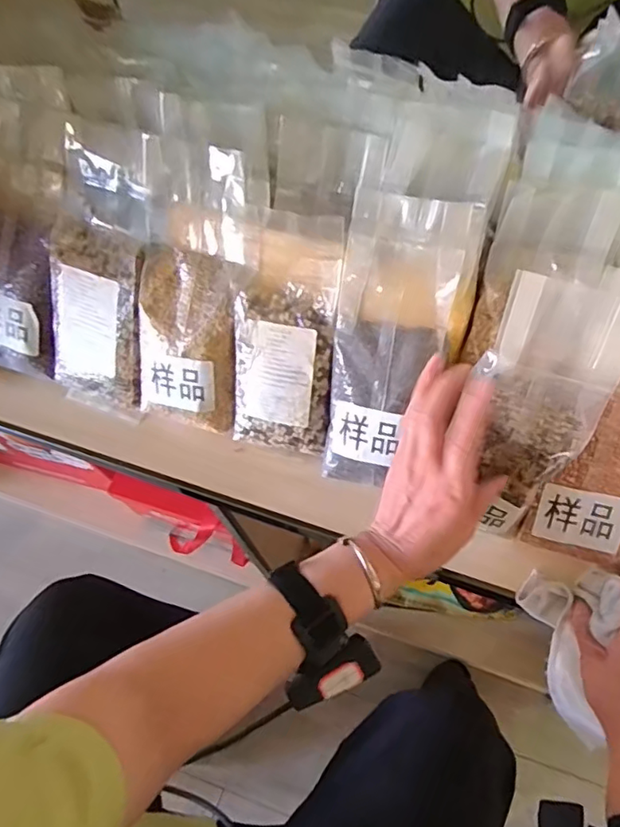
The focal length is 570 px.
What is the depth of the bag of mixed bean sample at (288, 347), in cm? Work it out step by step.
Opposite edges: (293, 213), (271, 447)
Real size ≈ 20.5 cm
Size in pixels = sqrt((293 - 271)^2 + (447 - 213)^2) = 235 px
Distance from the camera = focal length * real size / size in pixels = 570 * 20.5 / 235 = 49.7 cm
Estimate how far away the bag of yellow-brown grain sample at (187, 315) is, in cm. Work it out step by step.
Opposite edges: (188, 199), (188, 422)
Real size ≈ 20.3 cm
Size in pixels = 422 - 199 = 223 px
Distance from the camera = focal length * real size / size in pixels = 570 * 20.3 / 223 = 51.9 cm
